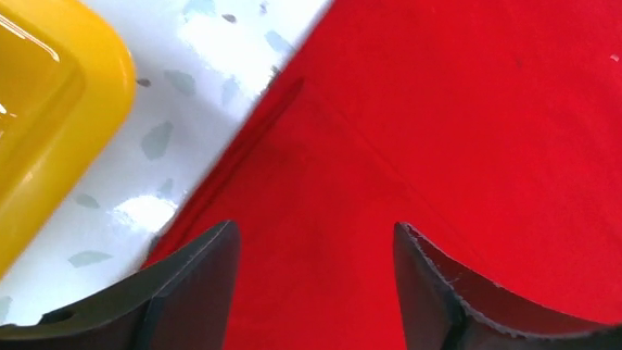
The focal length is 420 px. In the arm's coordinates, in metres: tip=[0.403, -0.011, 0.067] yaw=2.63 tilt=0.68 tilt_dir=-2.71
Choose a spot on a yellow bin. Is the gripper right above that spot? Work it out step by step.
Yellow bin: at (60, 83)
Spot straight below the gripper: (266, 178)
Gap right in the picture ≈ -0.074 m
Gap up in the picture ≈ 0.049 m
Picture right, in the arm's axes = (cos(yaw), sin(yaw)) = (cos(2.63), sin(2.63)) = (-0.872, 0.490)
Picture up, in the arm's axes = (-sin(yaw), cos(yaw)) = (-0.490, -0.872)
Move = gap right × picture right + gap up × picture up = -0.074 × (-0.872, 0.490) + 0.049 × (-0.490, -0.872) = (0.041, -0.079) m
New position = tip + move = (0.403, -0.011) + (0.041, -0.079) = (0.444, -0.090) m
Distance to move = √(0.041² + (-0.079)²) = 0.089 m
Lined up (within 0.02 m)? 0.089 ≥ 0.02, so no
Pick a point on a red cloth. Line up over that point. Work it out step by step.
Red cloth: at (474, 97)
Spot straight below the gripper: (266, 178)
Gap right in the picture ≈ 0.123 m
Gap up in the picture ≈ 0.030 m
Picture right, in the arm's axes = (cos(yaw), sin(yaw)) = (cos(2.63), sin(2.63)) = (-0.872, 0.490)
Picture up, in the arm's axes = (-sin(yaw), cos(yaw)) = (-0.490, -0.872)
Move = gap right × picture right + gap up × picture up = 0.123 × (-0.872, 0.490) + 0.030 × (-0.490, -0.872) = (-0.122, 0.034) m
New position = tip + move = (0.403, -0.011) + (-0.122, 0.034) = (0.281, 0.023) m
Distance to move = √((-0.122)² + 0.034²) = 0.127 m
Lined up to begin with (within 0.02 m)? 0.127 ≥ 0.02, so no
